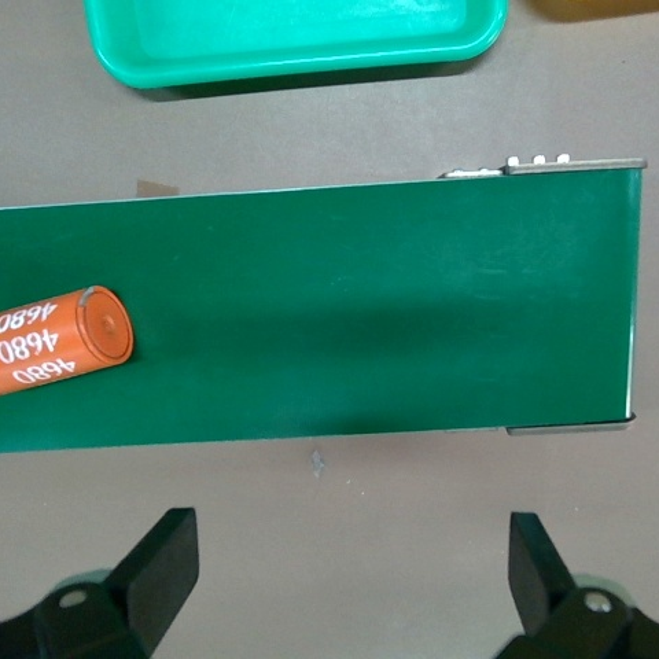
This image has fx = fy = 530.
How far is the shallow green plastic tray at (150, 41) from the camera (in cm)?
32.4
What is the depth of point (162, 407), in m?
0.325
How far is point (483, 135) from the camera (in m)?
0.355
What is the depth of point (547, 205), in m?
0.297
